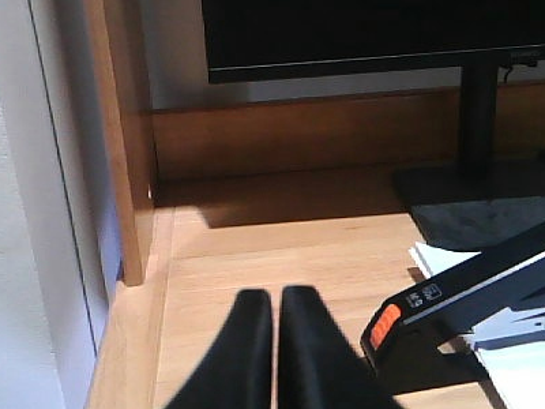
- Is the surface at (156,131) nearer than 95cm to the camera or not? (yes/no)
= Yes.
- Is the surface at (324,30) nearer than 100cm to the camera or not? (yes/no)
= Yes.
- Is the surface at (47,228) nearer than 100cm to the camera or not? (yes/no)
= Yes.
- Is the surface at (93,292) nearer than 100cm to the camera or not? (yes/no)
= Yes.
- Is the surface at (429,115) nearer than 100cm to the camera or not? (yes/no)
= Yes.
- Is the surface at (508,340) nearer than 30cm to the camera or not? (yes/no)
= No.
